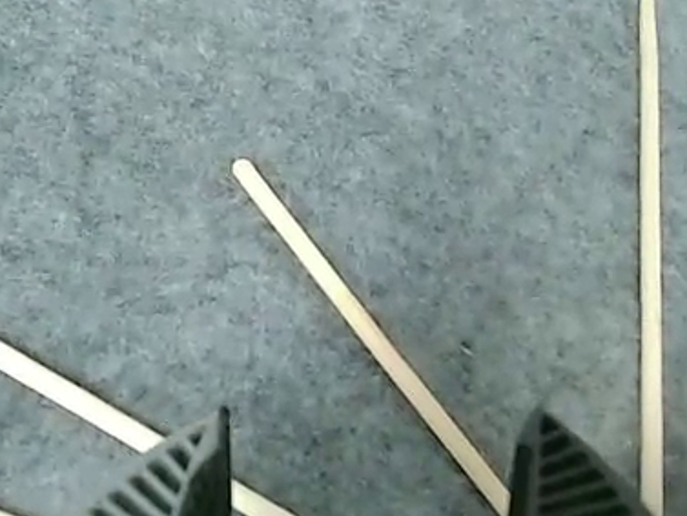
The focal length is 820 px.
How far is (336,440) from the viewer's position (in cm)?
23.4

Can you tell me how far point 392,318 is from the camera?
0.25m

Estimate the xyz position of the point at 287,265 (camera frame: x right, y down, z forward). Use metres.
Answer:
(-0.017, 0.002, 0.247)

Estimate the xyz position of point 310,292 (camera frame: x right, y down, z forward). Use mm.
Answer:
(-10, 10, 247)

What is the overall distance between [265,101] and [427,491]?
0.428ft

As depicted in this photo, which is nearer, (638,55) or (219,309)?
(219,309)

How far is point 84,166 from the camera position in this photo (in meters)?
0.24

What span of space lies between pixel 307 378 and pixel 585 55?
16.6 cm

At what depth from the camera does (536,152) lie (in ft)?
0.95

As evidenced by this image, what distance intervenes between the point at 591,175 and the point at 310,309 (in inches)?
4.54

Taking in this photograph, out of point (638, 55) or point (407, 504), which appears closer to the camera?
point (407, 504)

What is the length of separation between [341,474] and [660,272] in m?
0.14

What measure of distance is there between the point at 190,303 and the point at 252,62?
0.09 metres

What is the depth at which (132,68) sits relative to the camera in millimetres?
254

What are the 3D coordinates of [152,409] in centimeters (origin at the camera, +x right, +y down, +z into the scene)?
(-5.2, 4.1, 22.0)

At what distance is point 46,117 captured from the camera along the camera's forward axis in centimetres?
24.0

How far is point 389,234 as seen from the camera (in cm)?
26.2

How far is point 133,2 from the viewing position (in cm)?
26.2

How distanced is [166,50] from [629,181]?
0.17 metres

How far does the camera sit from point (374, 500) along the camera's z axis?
9.13 inches
